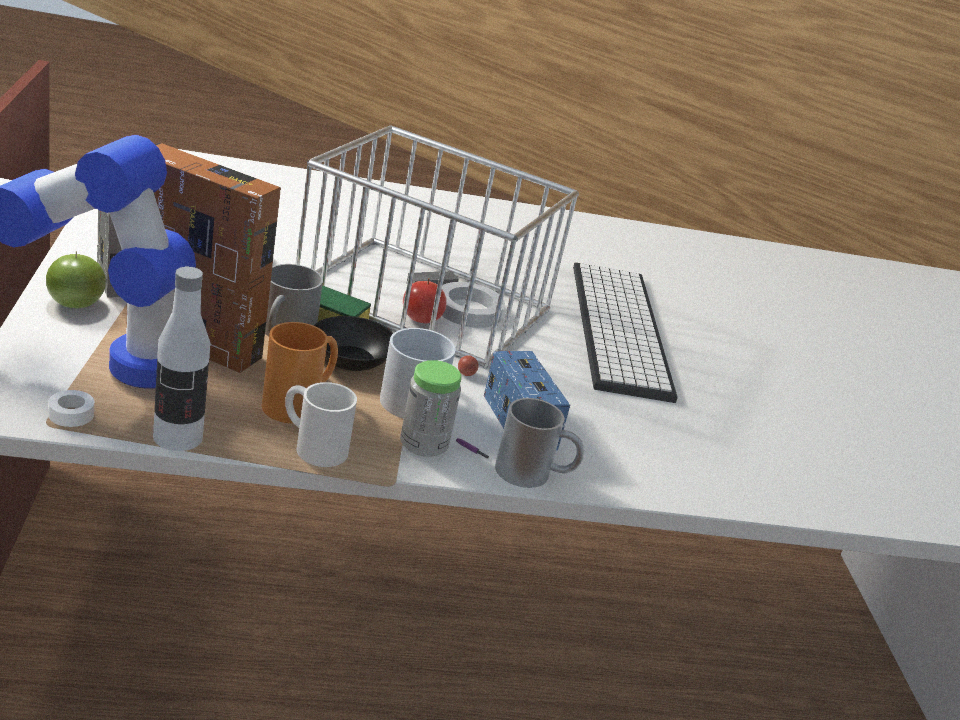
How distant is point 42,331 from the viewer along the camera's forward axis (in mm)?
1536

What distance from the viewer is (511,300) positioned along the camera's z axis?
65.85 inches

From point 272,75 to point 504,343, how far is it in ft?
12.470

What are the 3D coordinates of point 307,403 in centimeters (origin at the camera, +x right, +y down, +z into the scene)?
(-21.1, 5.3, 135.8)

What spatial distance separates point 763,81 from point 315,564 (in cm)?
243.7

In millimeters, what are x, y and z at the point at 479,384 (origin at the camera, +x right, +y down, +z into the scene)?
(-1, 36, 1638)

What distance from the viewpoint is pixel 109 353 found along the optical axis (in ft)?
4.843

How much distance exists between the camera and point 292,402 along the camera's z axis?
56.02 inches

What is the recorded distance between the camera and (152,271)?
137.7 cm

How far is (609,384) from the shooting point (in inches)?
66.34

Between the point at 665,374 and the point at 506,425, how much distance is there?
1.354ft

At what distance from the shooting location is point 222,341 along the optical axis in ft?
5.016

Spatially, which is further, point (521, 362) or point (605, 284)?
point (605, 284)

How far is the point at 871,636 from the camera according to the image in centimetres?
261.2

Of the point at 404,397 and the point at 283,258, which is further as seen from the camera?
the point at 283,258

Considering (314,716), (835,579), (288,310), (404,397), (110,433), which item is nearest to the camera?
(110,433)

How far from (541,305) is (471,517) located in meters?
0.963
